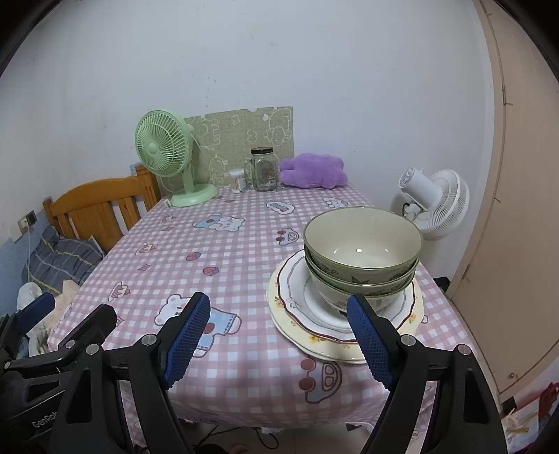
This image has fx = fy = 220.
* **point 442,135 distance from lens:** 66 centimeters.
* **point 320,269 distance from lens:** 19 centimeters.
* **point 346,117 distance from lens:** 66 centimeters.
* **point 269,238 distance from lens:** 45 centimeters.
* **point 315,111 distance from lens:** 65 centimeters.
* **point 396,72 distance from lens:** 55 centimeters.
